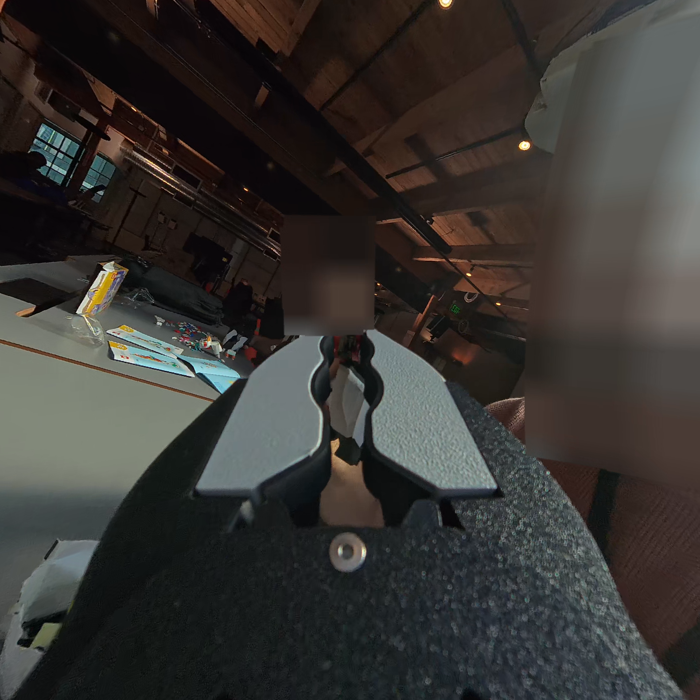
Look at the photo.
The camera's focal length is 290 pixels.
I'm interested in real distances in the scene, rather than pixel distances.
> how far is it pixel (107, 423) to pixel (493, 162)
Close to 158.2 inches.
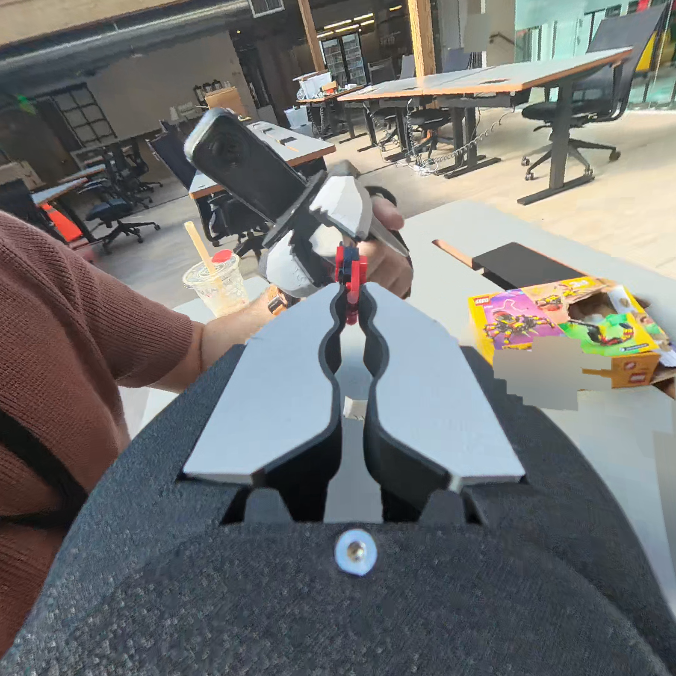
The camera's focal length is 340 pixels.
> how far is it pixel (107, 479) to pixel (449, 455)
Close to 2.5 inches.
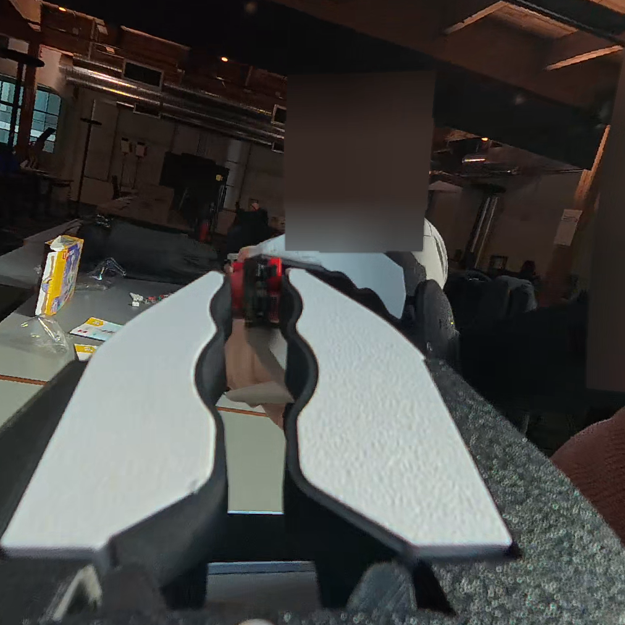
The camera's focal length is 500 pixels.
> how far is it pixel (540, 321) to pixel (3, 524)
Close to 8.8 inches.
